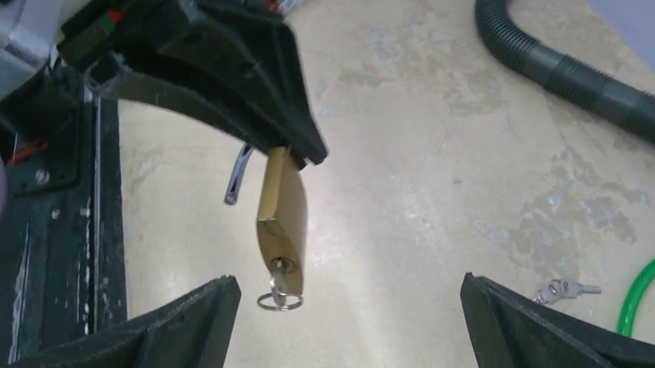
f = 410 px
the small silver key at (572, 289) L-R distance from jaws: Right 0.220 meters
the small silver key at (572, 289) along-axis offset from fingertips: 0.146 meters
